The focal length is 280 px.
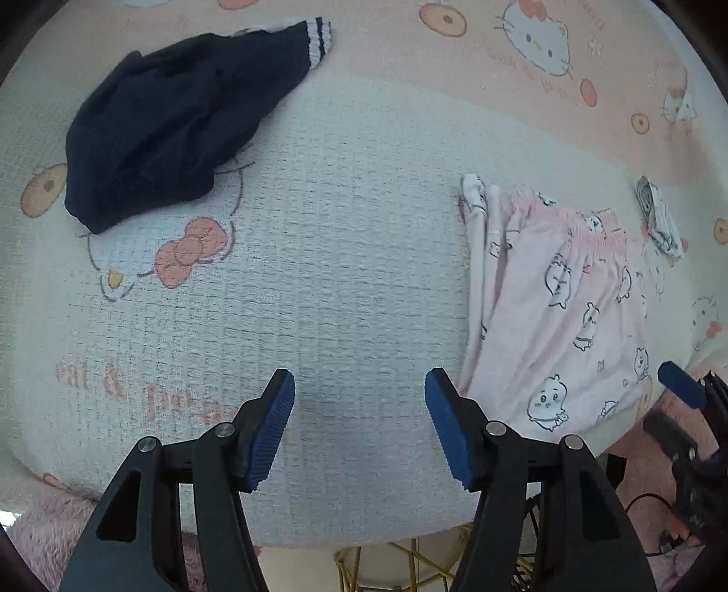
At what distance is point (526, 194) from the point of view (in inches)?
6.87

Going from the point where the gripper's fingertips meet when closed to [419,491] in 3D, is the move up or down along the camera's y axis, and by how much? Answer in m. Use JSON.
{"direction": "down", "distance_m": 0.073}

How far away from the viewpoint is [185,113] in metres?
0.135

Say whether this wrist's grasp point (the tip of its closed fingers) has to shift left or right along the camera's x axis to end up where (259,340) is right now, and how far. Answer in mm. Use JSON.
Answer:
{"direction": "left", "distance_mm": 48}

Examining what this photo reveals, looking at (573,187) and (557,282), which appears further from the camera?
(573,187)

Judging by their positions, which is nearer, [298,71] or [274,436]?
[274,436]

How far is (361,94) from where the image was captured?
7.38 inches

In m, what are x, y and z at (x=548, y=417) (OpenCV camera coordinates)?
(0.131, 0.080, 0.147)

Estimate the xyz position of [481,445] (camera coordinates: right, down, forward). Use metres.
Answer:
(0.037, 0.044, 0.071)

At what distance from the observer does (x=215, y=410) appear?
120 mm

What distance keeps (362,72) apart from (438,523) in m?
0.358

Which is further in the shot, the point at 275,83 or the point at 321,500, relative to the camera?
the point at 275,83

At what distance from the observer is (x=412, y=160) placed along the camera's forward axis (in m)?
0.176

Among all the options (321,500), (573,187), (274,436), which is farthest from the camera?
(573,187)

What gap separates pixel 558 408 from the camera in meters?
0.149

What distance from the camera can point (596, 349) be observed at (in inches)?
6.25

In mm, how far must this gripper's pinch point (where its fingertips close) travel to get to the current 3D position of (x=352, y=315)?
30

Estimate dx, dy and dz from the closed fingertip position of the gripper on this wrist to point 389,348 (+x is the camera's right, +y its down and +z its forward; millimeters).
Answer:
(16, -10, 12)

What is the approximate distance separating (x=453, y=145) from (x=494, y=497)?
0.223 metres

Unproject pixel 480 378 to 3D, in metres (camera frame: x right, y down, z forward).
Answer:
(0.070, 0.044, 0.145)

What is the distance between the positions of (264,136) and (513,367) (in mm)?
220

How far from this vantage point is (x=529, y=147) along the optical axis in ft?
0.687

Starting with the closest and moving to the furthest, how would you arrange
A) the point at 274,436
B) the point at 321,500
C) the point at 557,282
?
the point at 274,436 < the point at 321,500 < the point at 557,282

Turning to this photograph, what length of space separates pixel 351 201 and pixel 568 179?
0.246 meters

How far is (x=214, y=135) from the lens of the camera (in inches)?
5.67

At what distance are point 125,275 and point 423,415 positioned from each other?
19.5 centimetres

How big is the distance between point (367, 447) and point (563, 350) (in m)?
0.145
